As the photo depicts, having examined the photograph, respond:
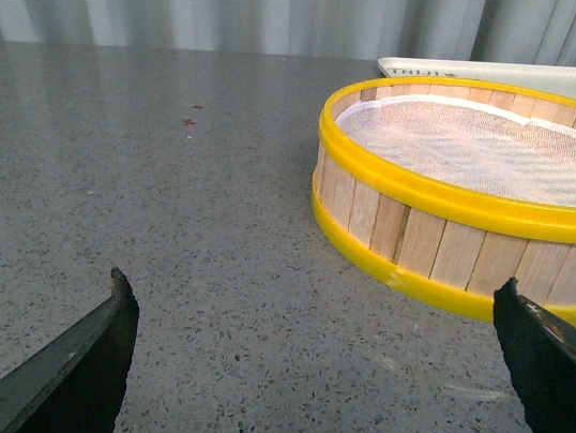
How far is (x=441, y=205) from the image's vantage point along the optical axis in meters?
0.198

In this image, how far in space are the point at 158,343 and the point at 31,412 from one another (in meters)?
0.134

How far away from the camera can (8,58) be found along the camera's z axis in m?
0.622

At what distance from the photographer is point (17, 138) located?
37.2 centimetres

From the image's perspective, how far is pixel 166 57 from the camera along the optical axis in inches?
26.53

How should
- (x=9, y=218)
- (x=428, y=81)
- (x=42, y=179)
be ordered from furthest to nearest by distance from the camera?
(x=428, y=81)
(x=42, y=179)
(x=9, y=218)

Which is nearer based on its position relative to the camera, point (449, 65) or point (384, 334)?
point (384, 334)

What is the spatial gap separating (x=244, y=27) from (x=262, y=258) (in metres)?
0.579

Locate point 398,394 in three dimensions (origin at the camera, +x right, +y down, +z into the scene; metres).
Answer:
(0.046, 0.073, 0.177)

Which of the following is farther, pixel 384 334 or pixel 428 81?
pixel 428 81

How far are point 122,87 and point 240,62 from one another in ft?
0.689

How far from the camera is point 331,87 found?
22.51 inches

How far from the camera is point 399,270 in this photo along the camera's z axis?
0.739 ft

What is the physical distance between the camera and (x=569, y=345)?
80 mm

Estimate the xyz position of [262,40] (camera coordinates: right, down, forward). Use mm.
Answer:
(-42, -295, 711)

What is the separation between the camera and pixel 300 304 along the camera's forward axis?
0.716 ft

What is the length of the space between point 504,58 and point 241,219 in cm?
63.9

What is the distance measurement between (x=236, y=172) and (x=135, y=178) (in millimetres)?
78

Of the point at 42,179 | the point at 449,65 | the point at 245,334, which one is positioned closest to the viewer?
the point at 245,334

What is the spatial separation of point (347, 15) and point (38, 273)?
64.2cm

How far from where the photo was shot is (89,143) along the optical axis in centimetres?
37.2

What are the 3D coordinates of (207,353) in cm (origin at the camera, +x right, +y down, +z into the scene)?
(-3.6, 6.0, 18.8)

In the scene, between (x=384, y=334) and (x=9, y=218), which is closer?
(x=384, y=334)
